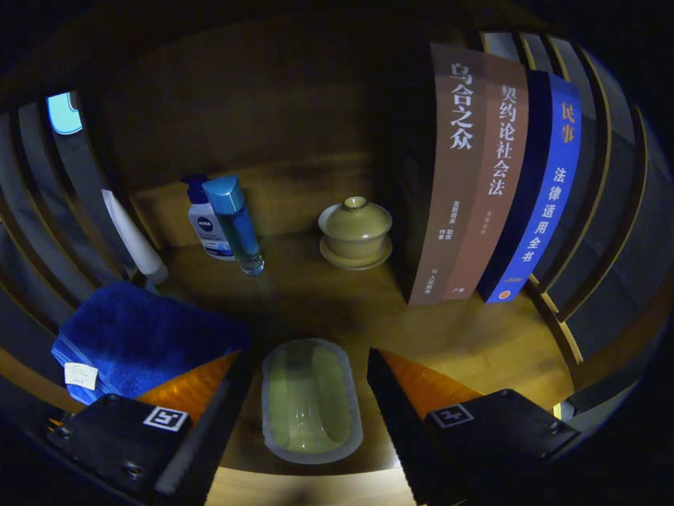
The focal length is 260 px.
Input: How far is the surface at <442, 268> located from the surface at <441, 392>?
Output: 0.147 m.
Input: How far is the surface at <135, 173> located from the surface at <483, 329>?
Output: 0.482 m.
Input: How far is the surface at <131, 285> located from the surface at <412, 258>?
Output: 0.282 m.
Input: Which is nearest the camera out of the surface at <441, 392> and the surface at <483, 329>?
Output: The surface at <441, 392>.
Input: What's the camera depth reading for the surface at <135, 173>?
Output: 0.263 m.
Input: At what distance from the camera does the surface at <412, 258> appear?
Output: 0.235 m.
